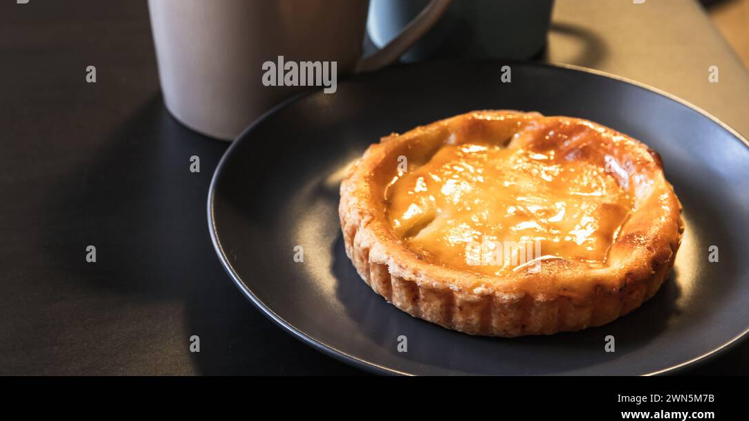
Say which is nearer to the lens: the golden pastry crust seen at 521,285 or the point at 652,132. The golden pastry crust seen at 521,285
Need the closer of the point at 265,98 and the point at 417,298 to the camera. The point at 417,298
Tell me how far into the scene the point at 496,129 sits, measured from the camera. About 20.0 in
